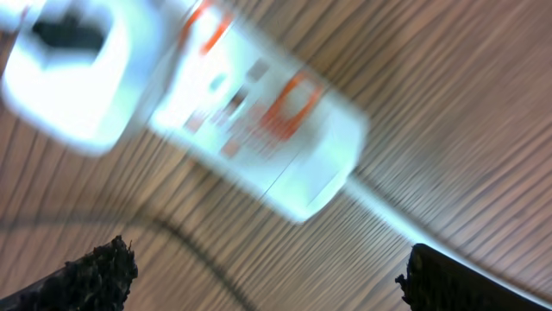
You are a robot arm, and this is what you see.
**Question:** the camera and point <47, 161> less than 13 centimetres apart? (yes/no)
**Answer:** no

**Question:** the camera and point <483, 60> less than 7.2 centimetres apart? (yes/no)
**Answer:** no

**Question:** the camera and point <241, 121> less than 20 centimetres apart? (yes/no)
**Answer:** yes

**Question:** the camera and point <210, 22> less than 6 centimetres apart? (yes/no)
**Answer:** no

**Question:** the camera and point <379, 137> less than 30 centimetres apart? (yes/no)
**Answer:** yes

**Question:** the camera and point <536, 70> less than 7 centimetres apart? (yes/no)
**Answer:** no

